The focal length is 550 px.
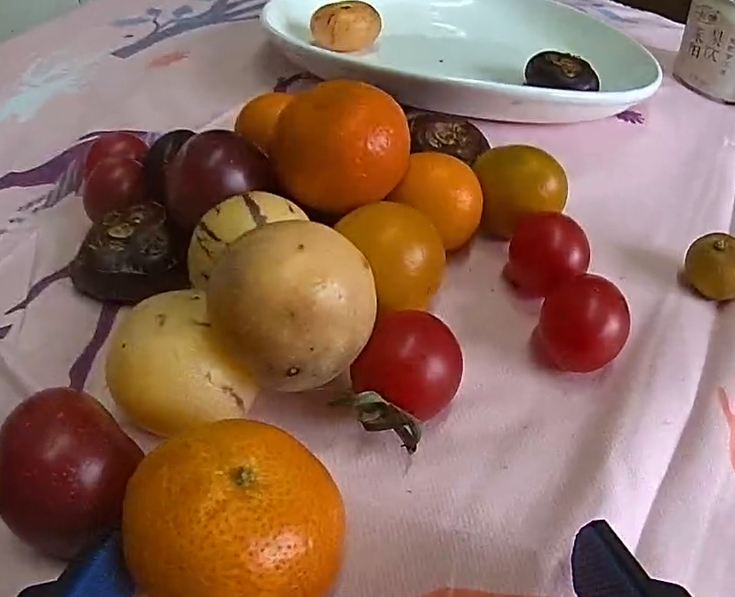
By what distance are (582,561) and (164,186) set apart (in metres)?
0.167

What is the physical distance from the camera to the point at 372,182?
16.2cm

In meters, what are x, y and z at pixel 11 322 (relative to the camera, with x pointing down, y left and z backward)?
(0.004, 0.130, -0.171)

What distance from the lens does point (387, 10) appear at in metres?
0.388

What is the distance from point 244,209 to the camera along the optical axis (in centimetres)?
15.1

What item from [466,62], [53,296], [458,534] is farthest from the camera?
[466,62]

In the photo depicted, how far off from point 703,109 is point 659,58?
10.6 centimetres

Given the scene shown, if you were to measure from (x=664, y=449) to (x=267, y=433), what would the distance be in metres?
0.113

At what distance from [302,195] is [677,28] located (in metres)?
0.567

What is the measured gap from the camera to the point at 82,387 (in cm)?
15.2

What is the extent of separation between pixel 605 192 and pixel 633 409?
0.125m

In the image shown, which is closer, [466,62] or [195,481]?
[195,481]

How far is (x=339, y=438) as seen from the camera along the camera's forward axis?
0.142 metres

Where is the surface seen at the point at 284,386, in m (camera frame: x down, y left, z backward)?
(0.020, 0.019, -0.126)

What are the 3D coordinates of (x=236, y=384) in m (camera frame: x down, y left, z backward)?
(0.021, 0.032, -0.132)

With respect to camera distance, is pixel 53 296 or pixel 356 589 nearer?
pixel 356 589

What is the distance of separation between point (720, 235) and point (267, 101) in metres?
0.189

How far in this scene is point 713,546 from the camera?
0.384 feet

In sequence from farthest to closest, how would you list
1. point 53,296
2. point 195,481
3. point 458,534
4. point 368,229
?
point 53,296, point 368,229, point 458,534, point 195,481

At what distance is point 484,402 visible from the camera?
15.2 cm

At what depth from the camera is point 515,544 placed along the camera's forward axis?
11.9 centimetres

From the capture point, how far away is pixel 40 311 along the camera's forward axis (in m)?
0.175

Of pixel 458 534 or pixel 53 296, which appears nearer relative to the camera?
pixel 458 534
